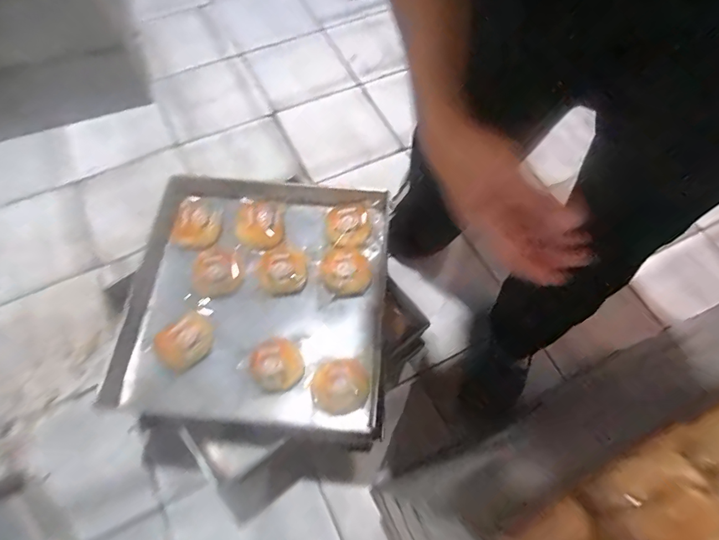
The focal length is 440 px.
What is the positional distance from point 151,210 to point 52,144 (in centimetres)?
41.5

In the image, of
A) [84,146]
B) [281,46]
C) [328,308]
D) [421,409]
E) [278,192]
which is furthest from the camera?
[281,46]

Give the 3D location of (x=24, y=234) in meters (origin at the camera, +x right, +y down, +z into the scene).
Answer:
(-0.893, -0.095, 1.179)

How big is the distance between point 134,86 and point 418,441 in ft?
4.697

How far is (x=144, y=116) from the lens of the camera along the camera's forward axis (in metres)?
1.385

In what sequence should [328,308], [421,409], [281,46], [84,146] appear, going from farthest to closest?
[281,46] > [84,146] > [421,409] > [328,308]

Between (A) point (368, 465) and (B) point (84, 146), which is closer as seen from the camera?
(A) point (368, 465)

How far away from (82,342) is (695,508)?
1.168m

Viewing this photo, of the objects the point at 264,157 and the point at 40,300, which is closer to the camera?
the point at 40,300

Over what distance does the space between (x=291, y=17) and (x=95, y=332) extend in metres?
1.288

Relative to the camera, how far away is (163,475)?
913mm

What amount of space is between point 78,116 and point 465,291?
1.295 m

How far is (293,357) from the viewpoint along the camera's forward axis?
773 millimetres

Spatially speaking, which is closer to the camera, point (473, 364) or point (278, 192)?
point (278, 192)

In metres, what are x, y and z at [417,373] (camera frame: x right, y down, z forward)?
(0.139, 0.246, 1.054)

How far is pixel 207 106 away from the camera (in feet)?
4.695

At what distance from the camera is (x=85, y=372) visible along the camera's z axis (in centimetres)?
102.5

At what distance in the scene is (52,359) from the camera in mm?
1025

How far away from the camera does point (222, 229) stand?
90.4 centimetres

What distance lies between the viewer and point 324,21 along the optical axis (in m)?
1.628

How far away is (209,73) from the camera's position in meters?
1.495

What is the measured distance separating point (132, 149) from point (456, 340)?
108.7cm

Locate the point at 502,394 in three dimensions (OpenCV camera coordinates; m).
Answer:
(0.322, 0.279, 0.994)
